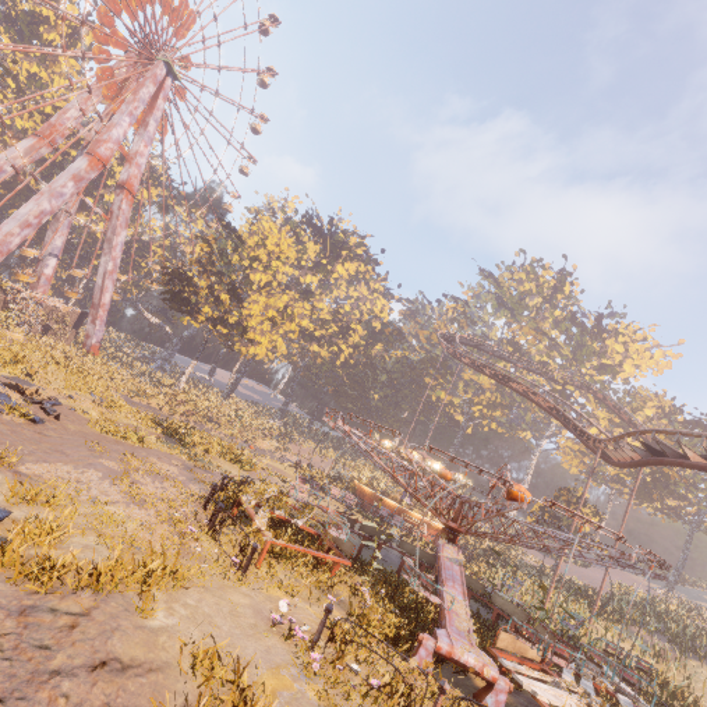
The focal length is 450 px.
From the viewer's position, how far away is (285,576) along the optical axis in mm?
9933

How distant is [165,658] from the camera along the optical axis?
534 cm

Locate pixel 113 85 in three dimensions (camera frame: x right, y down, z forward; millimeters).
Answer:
(-21544, -23977, 38057)

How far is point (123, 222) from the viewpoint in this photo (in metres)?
39.2

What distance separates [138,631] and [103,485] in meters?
5.32

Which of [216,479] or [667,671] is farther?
[667,671]

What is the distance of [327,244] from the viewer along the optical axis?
5882 cm

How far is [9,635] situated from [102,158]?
39.4 metres

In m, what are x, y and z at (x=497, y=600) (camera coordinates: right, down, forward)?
(4.68, 8.15, 15.29)

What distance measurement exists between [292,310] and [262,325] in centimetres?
326

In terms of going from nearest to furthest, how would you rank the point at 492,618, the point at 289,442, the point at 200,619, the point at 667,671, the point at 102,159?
the point at 200,619 → the point at 492,618 → the point at 667,671 → the point at 102,159 → the point at 289,442

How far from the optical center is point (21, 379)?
18.2 metres

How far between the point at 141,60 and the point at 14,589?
4544 cm

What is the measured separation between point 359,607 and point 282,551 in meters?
2.13

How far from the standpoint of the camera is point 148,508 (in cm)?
978

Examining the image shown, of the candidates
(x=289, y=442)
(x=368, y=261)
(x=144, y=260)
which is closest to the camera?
(x=289, y=442)

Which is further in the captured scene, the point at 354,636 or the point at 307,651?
the point at 354,636

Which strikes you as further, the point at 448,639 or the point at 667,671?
the point at 667,671

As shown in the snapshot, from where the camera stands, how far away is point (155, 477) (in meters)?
12.5

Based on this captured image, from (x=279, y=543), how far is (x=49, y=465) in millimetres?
5939

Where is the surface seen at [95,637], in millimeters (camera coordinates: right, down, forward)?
(-3043, 3340, 5053)

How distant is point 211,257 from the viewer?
1634 inches

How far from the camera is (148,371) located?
53.7m
